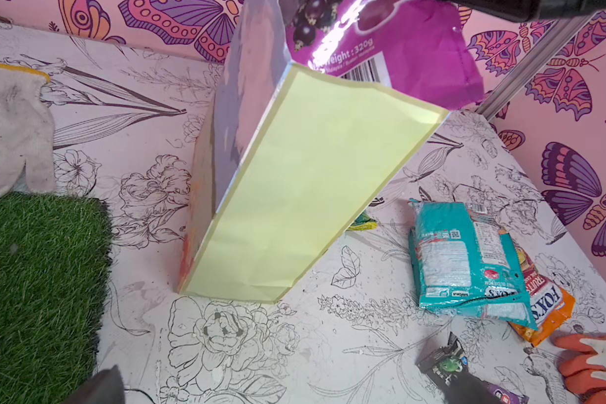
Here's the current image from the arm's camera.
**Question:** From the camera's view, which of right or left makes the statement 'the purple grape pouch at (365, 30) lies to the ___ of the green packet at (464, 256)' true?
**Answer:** Left

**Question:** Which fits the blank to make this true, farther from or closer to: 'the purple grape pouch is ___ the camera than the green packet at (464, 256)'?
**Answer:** Closer to

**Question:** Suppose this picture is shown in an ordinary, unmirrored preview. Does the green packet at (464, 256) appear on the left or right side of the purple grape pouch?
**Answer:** Right

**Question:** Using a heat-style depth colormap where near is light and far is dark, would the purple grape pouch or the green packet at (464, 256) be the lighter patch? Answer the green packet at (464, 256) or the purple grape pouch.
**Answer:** The purple grape pouch

